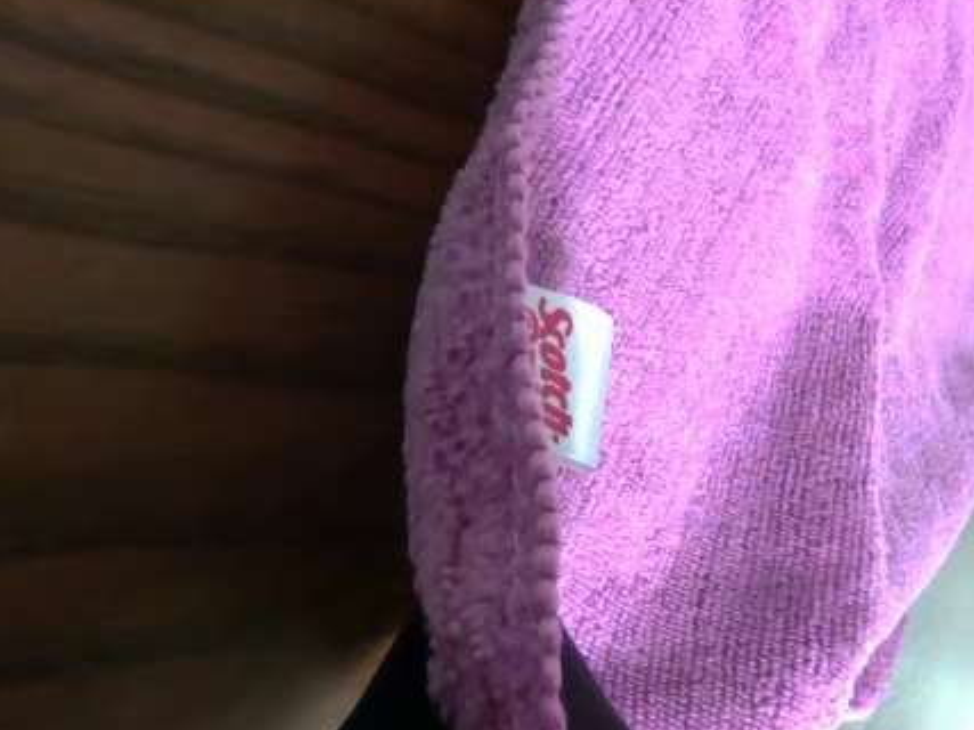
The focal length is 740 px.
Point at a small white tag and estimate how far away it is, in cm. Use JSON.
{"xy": [569, 320], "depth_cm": 9.8}
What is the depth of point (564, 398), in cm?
9.9
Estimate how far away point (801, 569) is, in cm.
13.5
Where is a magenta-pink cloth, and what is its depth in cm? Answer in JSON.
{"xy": [763, 169], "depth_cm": 14.0}
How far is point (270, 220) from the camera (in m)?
0.08
